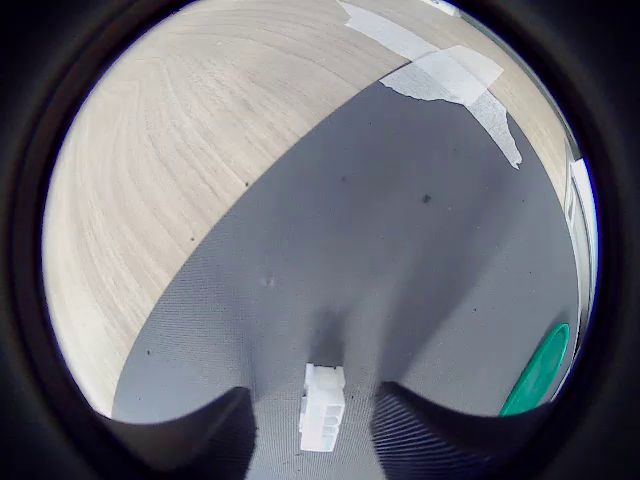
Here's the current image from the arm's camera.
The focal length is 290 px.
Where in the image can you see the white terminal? 322,408
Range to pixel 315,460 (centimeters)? 8.3 centimetres
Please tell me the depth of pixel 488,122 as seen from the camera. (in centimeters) 8.4 centimetres
